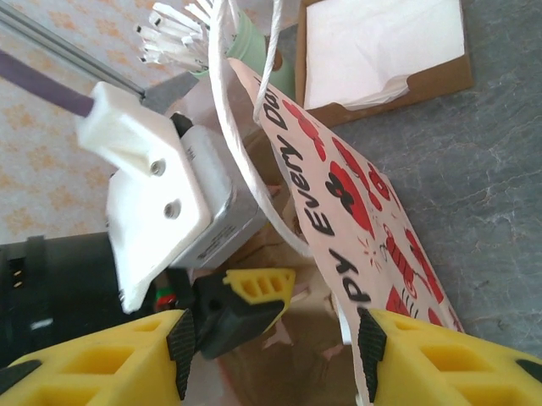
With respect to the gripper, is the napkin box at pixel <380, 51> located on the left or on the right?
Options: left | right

right

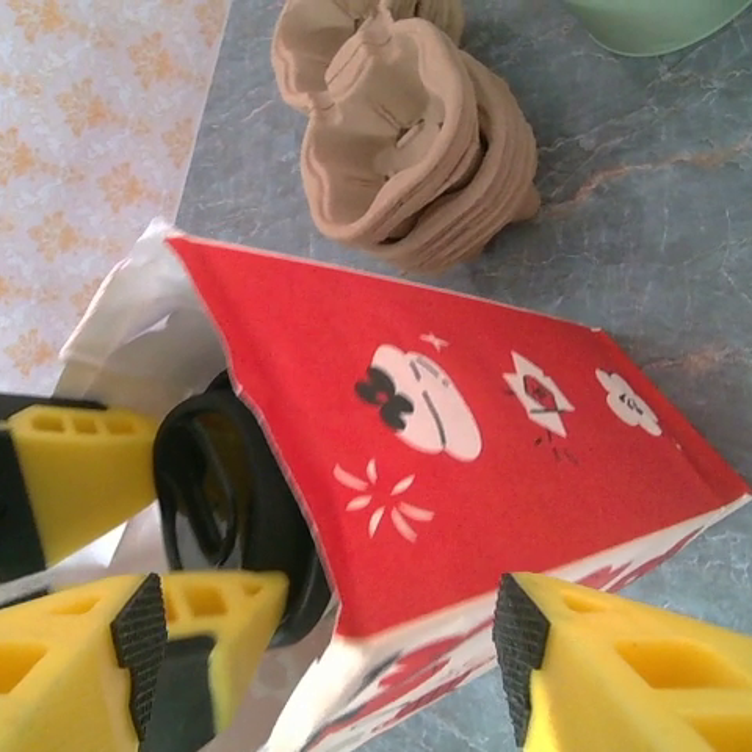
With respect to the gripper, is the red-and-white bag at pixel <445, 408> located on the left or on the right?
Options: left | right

right

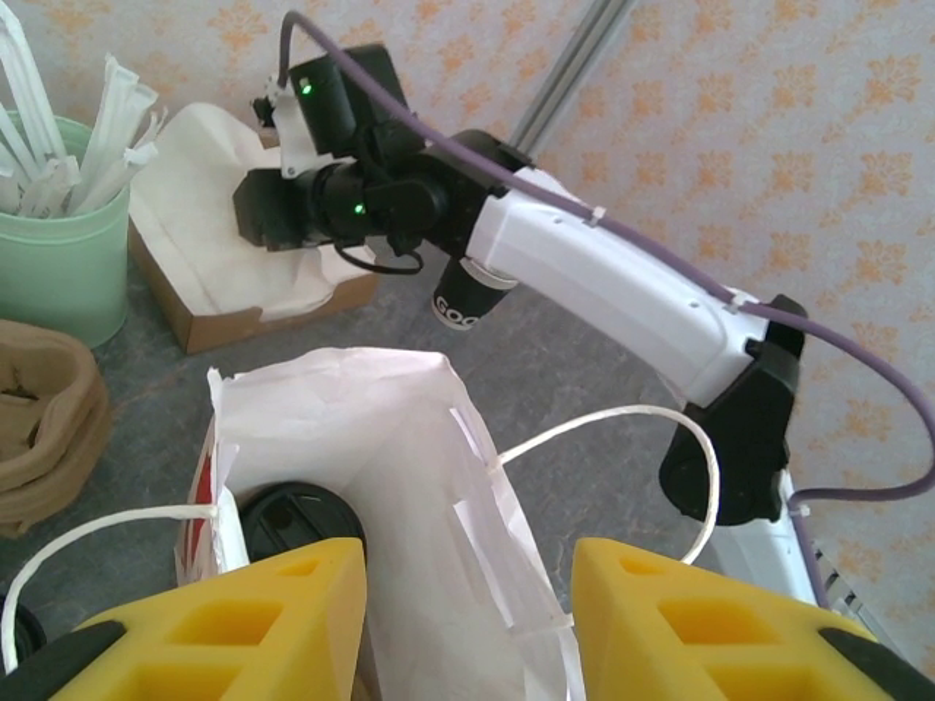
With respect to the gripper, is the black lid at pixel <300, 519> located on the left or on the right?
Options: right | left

left

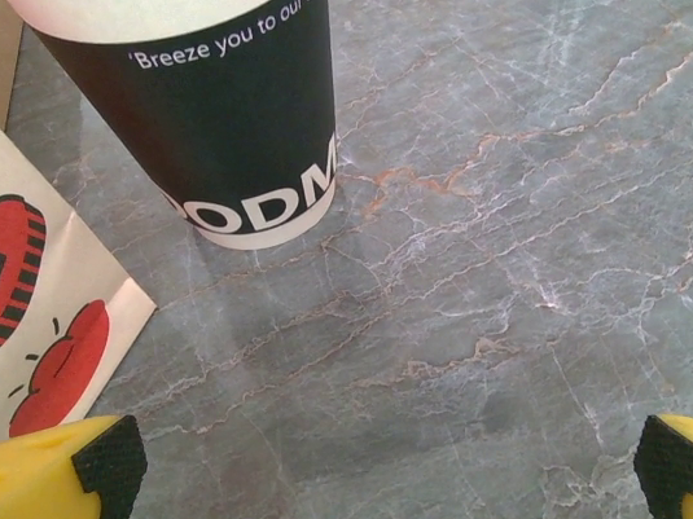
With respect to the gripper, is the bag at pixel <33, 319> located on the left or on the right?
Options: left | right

left

